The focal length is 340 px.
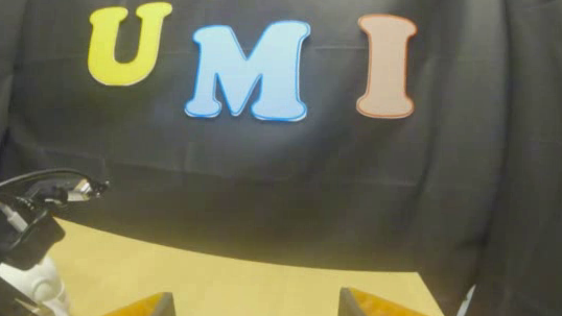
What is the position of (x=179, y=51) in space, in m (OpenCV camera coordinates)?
(-0.282, -0.347, 0.906)

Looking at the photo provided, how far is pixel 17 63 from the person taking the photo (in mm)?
943

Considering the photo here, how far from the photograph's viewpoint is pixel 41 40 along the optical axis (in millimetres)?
933

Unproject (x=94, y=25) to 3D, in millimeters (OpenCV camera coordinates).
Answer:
(-584, -491, 911)

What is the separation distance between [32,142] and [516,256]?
1.49 meters

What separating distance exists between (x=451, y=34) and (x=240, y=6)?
0.58 meters

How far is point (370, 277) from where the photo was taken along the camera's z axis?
0.70 metres

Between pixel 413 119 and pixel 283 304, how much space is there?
580 mm

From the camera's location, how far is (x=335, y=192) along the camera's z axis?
0.87 m

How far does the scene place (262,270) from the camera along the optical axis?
69.6 centimetres

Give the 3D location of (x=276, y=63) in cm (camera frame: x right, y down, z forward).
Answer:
(-0.8, -28.2, 87.0)

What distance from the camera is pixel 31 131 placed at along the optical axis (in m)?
0.95

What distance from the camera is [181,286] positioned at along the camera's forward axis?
591 mm

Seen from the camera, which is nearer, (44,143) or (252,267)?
(252,267)

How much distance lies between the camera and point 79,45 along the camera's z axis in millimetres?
924

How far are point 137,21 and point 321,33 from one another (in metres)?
0.56

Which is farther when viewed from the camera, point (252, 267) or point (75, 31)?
point (75, 31)

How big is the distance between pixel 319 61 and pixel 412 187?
17.09 inches

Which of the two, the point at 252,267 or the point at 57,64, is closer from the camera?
the point at 252,267

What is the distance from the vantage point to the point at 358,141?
33.48 inches

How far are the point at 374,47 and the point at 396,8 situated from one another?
0.15 metres
